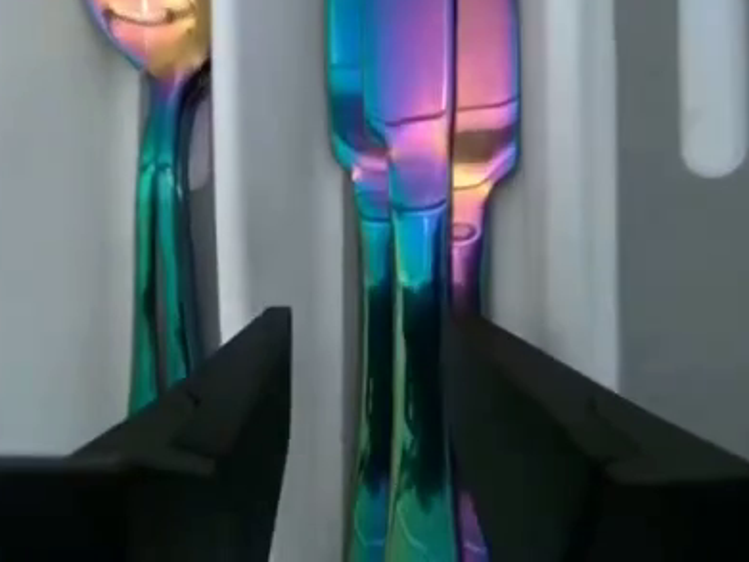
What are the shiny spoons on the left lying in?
The spoons are lying in a compartment of a pale grey or white tray.
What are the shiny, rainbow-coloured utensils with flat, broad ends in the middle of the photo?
Table knives
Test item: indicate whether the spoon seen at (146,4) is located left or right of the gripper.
left
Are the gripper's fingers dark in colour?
Yes, the gripper's fingers are black.
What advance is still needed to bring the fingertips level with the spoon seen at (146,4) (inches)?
2.5 in
